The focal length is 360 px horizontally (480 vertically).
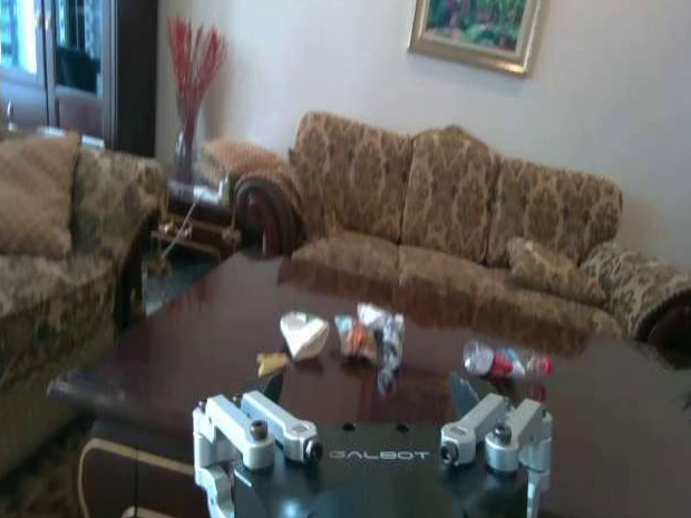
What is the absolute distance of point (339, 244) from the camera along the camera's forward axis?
180.9 centimetres

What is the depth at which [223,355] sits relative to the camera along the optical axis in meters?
0.69

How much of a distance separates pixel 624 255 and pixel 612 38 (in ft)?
3.56

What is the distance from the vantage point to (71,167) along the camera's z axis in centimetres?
122.4

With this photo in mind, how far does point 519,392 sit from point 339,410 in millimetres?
409

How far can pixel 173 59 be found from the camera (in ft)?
7.63

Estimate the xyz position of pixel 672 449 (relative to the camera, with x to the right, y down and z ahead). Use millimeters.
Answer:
(662, 290, 715)

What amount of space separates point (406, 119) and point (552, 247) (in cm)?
108.7

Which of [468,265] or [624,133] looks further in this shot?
[624,133]

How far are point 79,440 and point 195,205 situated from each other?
934mm

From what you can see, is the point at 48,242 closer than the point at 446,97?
Yes

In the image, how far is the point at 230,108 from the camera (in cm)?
253.6

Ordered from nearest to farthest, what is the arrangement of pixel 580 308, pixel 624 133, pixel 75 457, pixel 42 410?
pixel 42 410
pixel 75 457
pixel 580 308
pixel 624 133

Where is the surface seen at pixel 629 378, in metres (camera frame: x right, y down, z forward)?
(0.779, 0.246, 0.970)

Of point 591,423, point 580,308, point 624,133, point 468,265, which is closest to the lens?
point 591,423

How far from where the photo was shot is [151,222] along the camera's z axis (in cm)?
126.9

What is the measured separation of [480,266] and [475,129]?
771 millimetres

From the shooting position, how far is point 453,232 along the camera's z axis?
2.15m

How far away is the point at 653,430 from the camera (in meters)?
0.76

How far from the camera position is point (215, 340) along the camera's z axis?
28.91 inches

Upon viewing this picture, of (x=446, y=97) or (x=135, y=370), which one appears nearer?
(x=135, y=370)

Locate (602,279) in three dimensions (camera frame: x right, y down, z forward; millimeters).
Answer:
(1359, 79, 1873)

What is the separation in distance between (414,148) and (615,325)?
1253 millimetres
